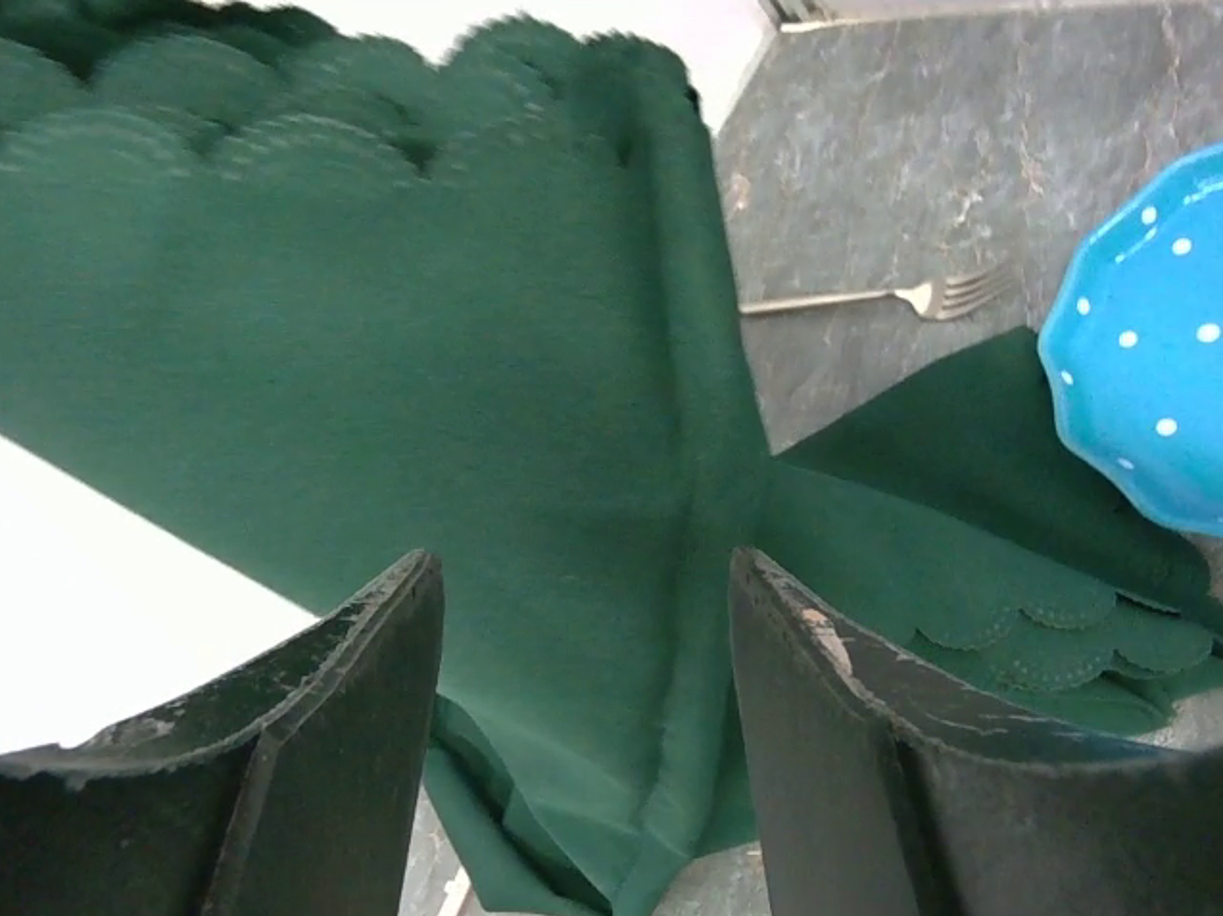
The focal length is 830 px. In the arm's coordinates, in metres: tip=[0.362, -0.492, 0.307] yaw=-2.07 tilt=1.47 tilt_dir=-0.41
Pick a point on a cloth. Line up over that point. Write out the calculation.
Cloth: at (313, 277)
Going straight down, the gripper lands at: (1034, 789)
Offset right in the image ≈ -0.028 m
Offset up in the image ≈ 0.053 m
Image right, in the arm's axes = (cos(yaw), sin(yaw)) = (cos(-2.07), sin(-2.07)) = (-0.479, -0.878)
Image up, in the arm's axes = (-sin(yaw), cos(yaw)) = (0.878, -0.479)
Move = offset right × image right + offset up × image up = -0.028 × (-0.479, -0.878) + 0.053 × (0.878, -0.479) = (0.060, -0.001) m
New position = tip + move = (0.362, -0.492) + (0.060, -0.001) = (0.422, -0.493) m
Distance to move = √(0.060² + (-0.001)²) = 0.060 m
Lined up already (within 0.02 m)? 0.060 ≥ 0.02, so no
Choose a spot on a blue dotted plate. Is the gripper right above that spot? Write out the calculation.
Blue dotted plate: at (1218, 337)
Going straight down, the gripper lands at: (1034, 789)
Offset right in the image ≈ 0.121 m
Offset up in the image ≈ 0.166 m
Image right, in the arm's axes = (cos(yaw), sin(yaw)) = (cos(-2.07), sin(-2.07)) = (-0.479, -0.878)
Image up, in the arm's axes = (-sin(yaw), cos(yaw)) = (0.878, -0.479)
Move = offset right × image right + offset up × image up = 0.121 × (-0.479, -0.878) + 0.166 × (0.878, -0.479) = (0.088, -0.186) m
New position = tip + move = (0.362, -0.492) + (0.088, -0.186) = (0.450, -0.678) m
Distance to move = √(0.088² + (-0.186)²) = 0.206 m
Lined up (within 0.02 m)? 0.206 ≥ 0.02, so no
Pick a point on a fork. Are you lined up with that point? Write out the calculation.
Fork: at (951, 296)
Going straight down, the gripper lands at: (1034, 789)
Offset right in the image ≈ 0.025 m (measured in the arm's xy plane; from this camera angle, the point appears left of the landing spot)
Offset up in the image ≈ 0.248 m
Image right, in the arm's axes = (cos(yaw), sin(yaw)) = (cos(-2.07), sin(-2.07)) = (-0.479, -0.878)
Image up, in the arm's axes = (-sin(yaw), cos(yaw)) = (0.878, -0.479)
Move = offset right × image right + offset up × image up = 0.025 × (-0.479, -0.878) + 0.248 × (0.878, -0.479) = (0.206, -0.141) m
New position = tip + move = (0.362, -0.492) + (0.206, -0.141) = (0.568, -0.633) m
Distance to move = √(0.206² + (-0.141)²) = 0.250 m
Lined up (within 0.02 m)? 0.250 ≥ 0.02, so no
